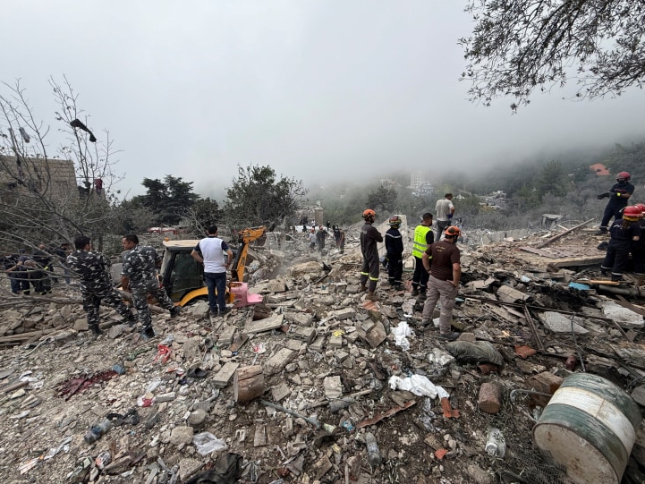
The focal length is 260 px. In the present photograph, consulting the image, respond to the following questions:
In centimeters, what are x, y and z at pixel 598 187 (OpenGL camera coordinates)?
(2999, 592, -2868)

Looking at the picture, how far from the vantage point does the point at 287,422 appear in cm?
258

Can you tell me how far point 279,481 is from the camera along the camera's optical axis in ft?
6.96

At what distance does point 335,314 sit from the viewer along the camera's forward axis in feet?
14.1

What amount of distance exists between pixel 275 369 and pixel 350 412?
100cm

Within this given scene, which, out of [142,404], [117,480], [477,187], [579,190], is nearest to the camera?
[117,480]

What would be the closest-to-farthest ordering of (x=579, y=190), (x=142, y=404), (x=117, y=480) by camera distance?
(x=117, y=480)
(x=142, y=404)
(x=579, y=190)

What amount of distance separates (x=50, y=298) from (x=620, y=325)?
966cm

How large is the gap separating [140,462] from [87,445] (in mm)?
639

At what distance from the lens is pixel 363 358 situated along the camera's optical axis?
3.32 metres

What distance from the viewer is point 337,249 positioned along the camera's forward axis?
48.9 feet

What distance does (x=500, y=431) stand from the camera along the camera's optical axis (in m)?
2.54

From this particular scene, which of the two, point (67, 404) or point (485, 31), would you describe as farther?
point (485, 31)

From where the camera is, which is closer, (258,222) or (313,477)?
(313,477)

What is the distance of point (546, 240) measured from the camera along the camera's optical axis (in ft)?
28.3

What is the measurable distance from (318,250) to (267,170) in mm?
6967

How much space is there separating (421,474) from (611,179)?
4263 centimetres

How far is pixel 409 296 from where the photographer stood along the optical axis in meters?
4.95

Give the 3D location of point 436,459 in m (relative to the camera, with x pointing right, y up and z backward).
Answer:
(1.01, -1.93, -2.34)

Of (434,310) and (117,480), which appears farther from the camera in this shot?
(434,310)

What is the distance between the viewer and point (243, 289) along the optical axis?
4.67 metres

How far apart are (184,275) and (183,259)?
1.03 ft

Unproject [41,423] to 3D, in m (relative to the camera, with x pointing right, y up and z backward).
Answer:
(-2.97, -1.92, -2.79)
